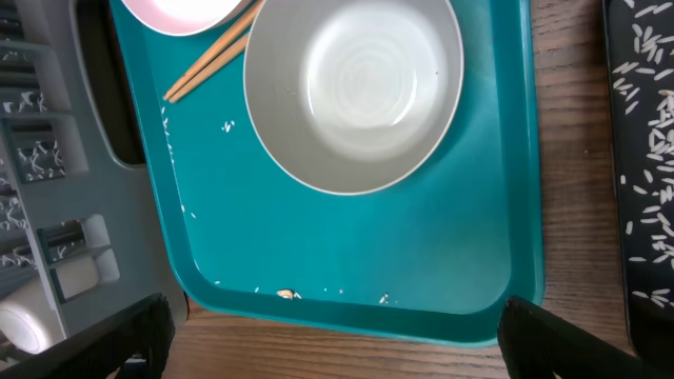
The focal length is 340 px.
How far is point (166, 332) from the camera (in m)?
0.093
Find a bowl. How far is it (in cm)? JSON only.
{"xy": [354, 63], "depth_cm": 21.2}
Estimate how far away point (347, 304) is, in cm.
25.3
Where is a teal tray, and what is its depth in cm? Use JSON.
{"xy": [432, 241], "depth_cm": 21.5}
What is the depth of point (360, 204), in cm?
23.3
